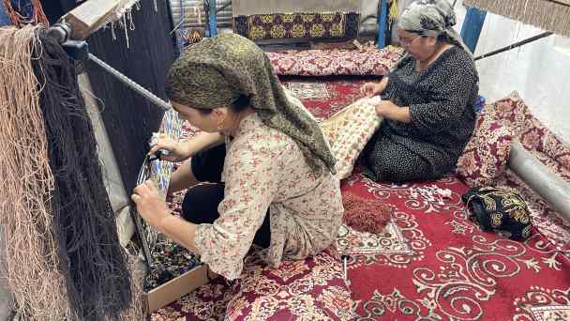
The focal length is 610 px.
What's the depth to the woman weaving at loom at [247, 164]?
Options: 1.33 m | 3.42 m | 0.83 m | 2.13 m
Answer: 2.13 m
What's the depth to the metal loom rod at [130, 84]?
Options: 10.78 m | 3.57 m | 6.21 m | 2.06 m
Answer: 2.06 m
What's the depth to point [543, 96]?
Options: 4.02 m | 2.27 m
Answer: 4.02 m
